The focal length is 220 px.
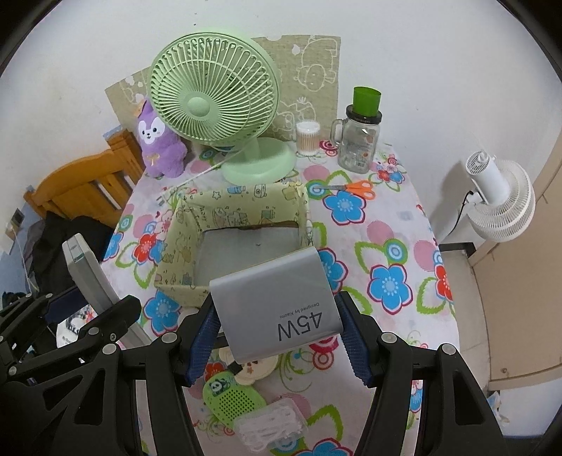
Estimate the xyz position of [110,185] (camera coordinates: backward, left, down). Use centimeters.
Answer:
(-58.0, 60.1, -19.5)

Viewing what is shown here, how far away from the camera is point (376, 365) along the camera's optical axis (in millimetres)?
62

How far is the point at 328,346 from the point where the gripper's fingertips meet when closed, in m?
0.191

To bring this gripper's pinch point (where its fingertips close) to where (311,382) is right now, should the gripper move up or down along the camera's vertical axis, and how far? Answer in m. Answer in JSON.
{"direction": "down", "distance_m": 0.156}

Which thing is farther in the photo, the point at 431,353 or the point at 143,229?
the point at 143,229

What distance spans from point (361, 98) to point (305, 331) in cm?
38.6

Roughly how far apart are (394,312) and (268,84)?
0.373 meters

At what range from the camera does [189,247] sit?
1.038 feet

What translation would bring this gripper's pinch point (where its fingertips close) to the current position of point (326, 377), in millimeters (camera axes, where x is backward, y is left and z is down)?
(-116, -62, 151)

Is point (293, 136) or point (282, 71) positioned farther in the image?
point (293, 136)

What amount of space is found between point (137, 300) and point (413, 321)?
348 mm

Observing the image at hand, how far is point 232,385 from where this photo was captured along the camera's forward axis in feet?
0.793

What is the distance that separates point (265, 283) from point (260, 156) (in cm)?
41.6

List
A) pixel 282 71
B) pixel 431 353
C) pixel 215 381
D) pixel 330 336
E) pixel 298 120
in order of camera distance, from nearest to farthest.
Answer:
pixel 431 353
pixel 330 336
pixel 215 381
pixel 282 71
pixel 298 120

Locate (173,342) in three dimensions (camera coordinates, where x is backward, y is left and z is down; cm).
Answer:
(-7.0, 4.1, 4.0)

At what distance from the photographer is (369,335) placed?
0.076 meters

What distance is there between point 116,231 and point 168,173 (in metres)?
0.198

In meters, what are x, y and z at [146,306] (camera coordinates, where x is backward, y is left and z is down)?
(-0.317, 0.234, 0.118)

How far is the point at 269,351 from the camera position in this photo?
0.092m

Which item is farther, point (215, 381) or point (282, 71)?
point (282, 71)

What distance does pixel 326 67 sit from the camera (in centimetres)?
35.7

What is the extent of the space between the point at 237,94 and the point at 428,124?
21.07 inches

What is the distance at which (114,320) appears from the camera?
96 mm

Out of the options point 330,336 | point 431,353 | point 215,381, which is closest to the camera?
point 431,353

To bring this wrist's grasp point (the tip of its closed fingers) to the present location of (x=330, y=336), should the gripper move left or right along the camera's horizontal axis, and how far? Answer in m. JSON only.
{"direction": "right", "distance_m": 0.023}

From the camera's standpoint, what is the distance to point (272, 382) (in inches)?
9.77

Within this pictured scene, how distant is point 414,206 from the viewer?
15.11 inches
